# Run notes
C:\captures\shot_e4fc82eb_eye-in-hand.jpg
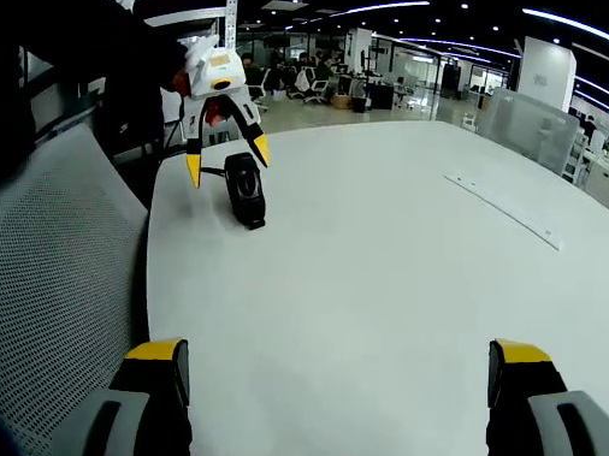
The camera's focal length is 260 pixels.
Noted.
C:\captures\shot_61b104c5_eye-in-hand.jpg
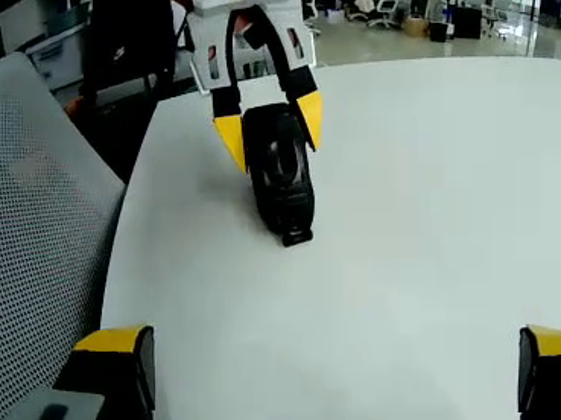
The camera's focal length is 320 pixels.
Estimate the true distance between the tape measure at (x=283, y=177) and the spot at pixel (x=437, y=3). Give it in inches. Approx. 192 inches.
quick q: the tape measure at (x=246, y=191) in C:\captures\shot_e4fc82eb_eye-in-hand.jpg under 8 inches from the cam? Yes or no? No.
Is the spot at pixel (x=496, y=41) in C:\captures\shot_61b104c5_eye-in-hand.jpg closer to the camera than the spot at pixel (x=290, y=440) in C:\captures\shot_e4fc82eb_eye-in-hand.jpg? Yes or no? No.
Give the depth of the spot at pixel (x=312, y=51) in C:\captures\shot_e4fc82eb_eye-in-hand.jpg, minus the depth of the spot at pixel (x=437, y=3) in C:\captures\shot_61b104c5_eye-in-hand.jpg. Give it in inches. 61 inches.
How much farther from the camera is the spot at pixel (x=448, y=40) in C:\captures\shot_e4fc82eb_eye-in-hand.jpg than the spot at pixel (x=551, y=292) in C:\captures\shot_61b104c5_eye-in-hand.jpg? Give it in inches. 157 inches.
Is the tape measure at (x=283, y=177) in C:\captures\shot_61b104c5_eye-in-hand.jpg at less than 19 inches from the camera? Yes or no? Yes.
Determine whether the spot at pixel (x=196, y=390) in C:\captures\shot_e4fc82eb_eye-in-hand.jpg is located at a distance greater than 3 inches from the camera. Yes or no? Yes.
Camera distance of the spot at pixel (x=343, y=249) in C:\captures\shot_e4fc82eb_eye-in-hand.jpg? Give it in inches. Approx. 12 inches.
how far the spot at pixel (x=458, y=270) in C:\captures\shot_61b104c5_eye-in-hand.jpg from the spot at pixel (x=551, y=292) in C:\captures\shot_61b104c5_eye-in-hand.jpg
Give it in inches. Approx. 3 inches.
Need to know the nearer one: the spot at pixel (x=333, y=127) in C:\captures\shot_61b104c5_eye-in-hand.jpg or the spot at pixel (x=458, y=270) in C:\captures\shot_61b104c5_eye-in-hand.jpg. The spot at pixel (x=458, y=270) in C:\captures\shot_61b104c5_eye-in-hand.jpg.
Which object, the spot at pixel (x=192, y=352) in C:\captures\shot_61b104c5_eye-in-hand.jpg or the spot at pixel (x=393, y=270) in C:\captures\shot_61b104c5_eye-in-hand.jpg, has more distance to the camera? The spot at pixel (x=393, y=270) in C:\captures\shot_61b104c5_eye-in-hand.jpg.
